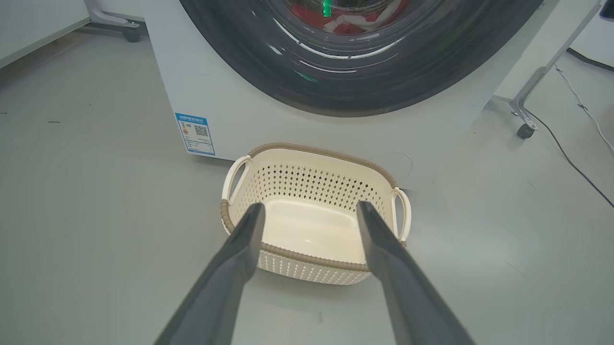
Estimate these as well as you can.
Along the camera's viewing axis, the basket at pixel (307,149) is 0.46 meters out.
In camera coordinates, the washing machine door at pixel (354,91) has a depth of 0.37 meters.
The camera is separated from the surface at (145,320) by 0.35 meters.
The washing machine door at pixel (354,91) and the basket at pixel (307,149) are 0.14 meters apart.
